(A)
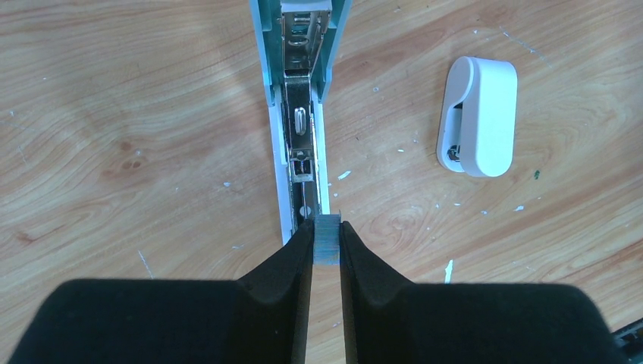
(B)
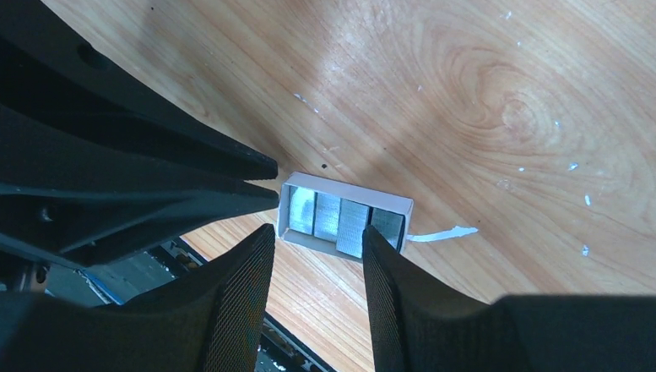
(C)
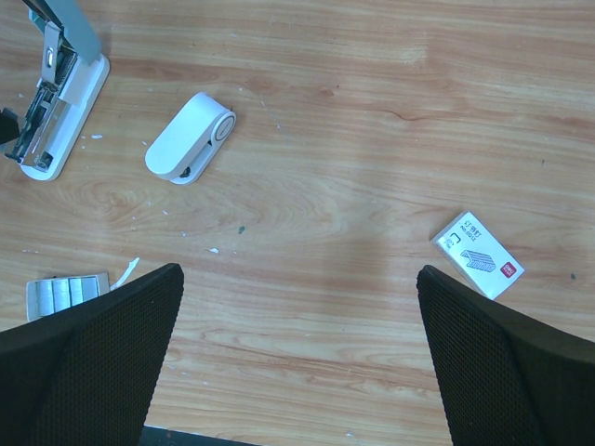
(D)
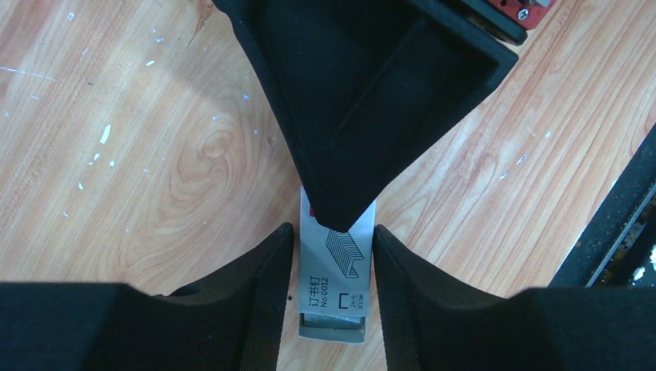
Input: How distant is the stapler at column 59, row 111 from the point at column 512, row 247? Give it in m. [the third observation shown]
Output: 0.333 m
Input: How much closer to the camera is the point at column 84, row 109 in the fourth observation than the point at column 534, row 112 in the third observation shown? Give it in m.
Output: 0.121 m
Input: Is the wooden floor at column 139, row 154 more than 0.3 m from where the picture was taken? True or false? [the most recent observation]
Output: False
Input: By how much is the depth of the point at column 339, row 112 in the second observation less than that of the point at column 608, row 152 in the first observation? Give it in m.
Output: 0.076 m
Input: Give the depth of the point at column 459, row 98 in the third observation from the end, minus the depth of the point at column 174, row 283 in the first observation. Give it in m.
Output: 0.095 m
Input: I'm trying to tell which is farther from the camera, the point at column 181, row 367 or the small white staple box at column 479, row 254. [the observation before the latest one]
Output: The point at column 181, row 367
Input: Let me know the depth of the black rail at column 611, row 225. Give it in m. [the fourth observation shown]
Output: 0.159 m
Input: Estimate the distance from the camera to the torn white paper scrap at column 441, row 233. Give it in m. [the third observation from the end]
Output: 0.154 m
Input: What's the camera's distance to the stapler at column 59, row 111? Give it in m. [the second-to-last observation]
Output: 0.287 m
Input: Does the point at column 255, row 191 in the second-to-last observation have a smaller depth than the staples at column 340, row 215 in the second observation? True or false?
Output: False
